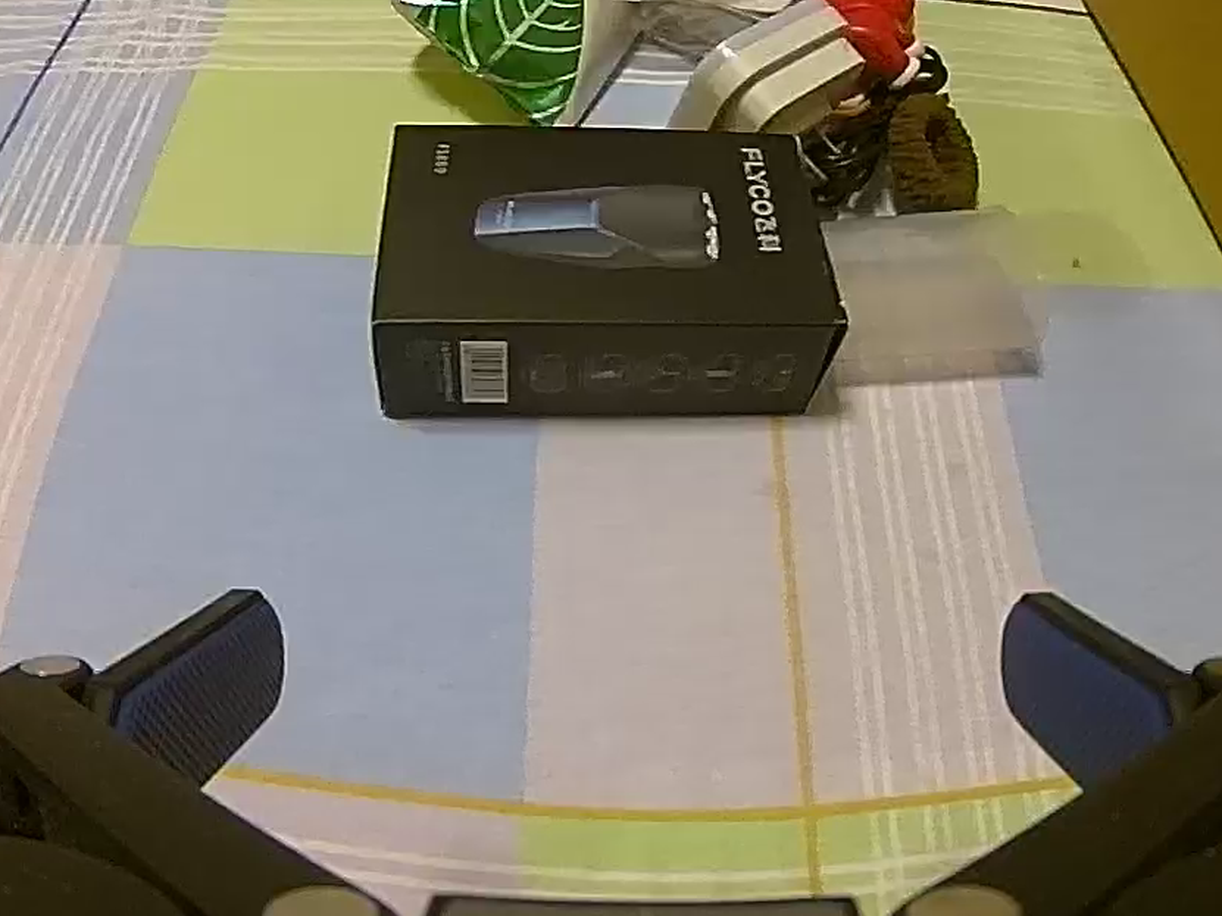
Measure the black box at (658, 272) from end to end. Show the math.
Real size ≈ 12.5 cm
Opposite edges: (377, 272), (831, 272)
Size in the image = 831 − 377 = 454 px
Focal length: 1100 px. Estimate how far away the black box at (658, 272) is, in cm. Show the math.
Distance = focal length × real size / size in the image = 1100 × 12.5 / 454 = 30.3 cm
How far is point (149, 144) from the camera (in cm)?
38.3
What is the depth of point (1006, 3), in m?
0.487
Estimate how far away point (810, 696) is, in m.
0.282
